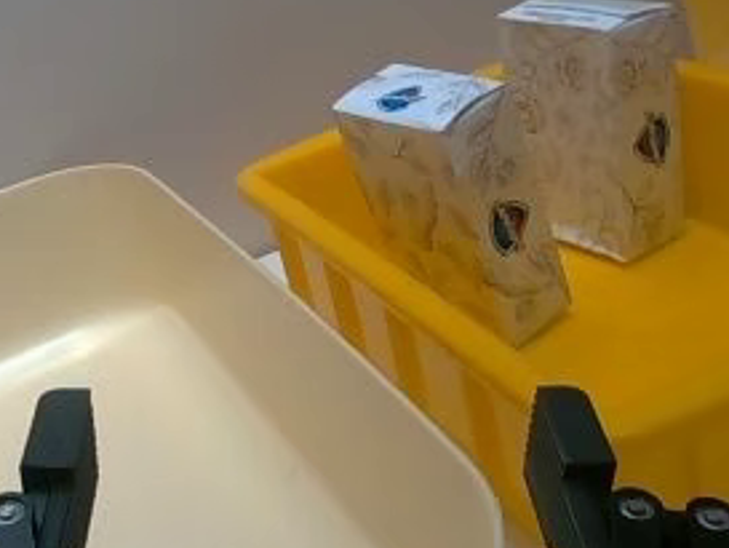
[INFO] the point at 620,124 depth value: 0.408 metres
[INFO] estimated depth of the point at 516,196: 0.374 metres
[INFO] depth reading for the point at 284,108: 0.512 metres
[INFO] depth of the point at 455,327: 0.299 metres
